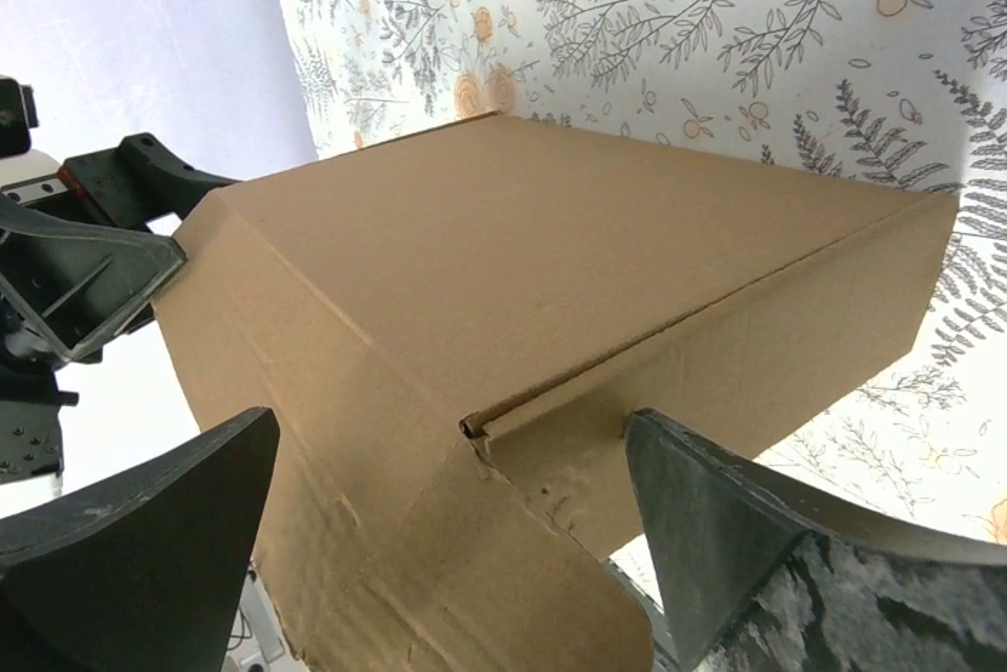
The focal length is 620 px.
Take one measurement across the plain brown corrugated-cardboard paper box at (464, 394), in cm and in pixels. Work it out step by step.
Physical size ≈ 22.6 cm
Edges: (186, 394), (842, 394)
Size in the image = 842 − 186 = 656 px
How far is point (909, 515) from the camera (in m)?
0.25
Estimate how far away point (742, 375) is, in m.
0.16
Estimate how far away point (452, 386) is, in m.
0.13
